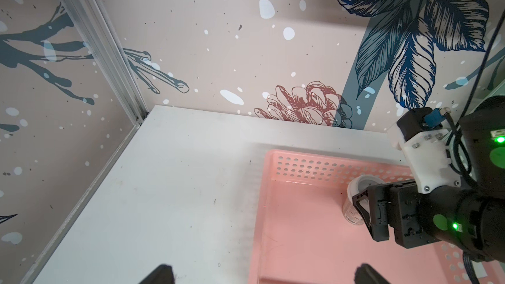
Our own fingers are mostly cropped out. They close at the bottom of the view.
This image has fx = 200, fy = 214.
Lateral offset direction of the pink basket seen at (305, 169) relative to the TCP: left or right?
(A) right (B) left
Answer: A
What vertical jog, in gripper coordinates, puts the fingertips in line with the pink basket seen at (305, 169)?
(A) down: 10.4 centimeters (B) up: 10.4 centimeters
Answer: A
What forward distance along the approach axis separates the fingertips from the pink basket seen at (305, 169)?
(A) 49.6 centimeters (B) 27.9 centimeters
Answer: B
